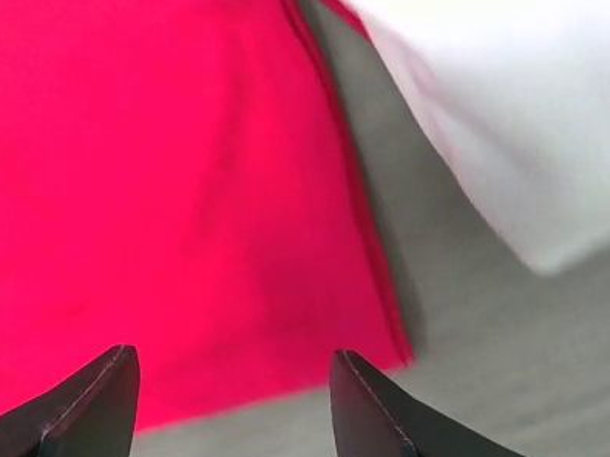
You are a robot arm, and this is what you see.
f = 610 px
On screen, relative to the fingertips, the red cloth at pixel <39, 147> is higher.
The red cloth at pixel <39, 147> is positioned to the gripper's left.
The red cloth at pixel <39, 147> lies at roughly 0.260 m from the camera.
